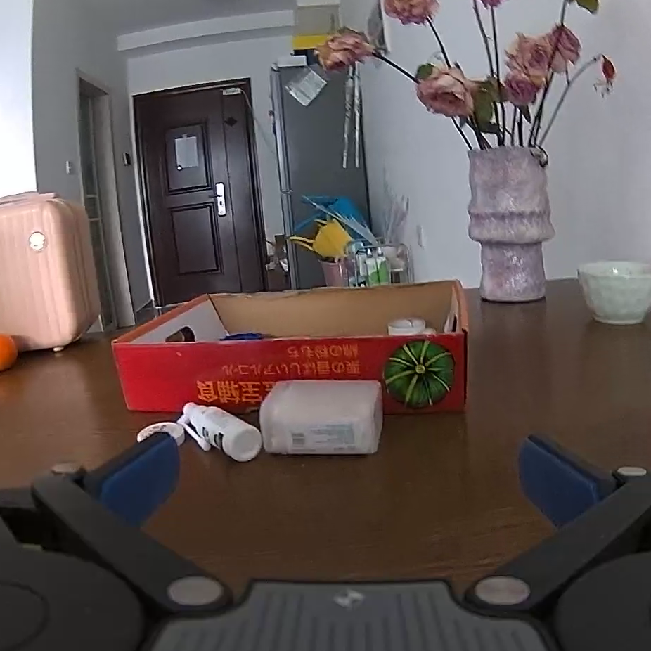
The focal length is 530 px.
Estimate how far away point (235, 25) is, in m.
4.231
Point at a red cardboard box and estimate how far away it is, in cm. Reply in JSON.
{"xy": [290, 372], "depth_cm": 44.3}
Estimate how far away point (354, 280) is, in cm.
256.2
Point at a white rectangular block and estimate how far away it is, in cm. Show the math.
Location: (320, 417)
Edges: (259, 417), (382, 417)
Span in the image = 382 - 259 = 123 px
Physical span: about 9.0 cm
Distance = focal length * physical span / span in the image = 530 * 9.0 / 123 = 38.8 cm
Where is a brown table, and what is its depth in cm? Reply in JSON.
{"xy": [595, 426], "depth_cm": 37.3}
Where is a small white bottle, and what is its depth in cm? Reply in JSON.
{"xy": [221, 432], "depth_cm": 37.9}
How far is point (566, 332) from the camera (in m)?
0.618
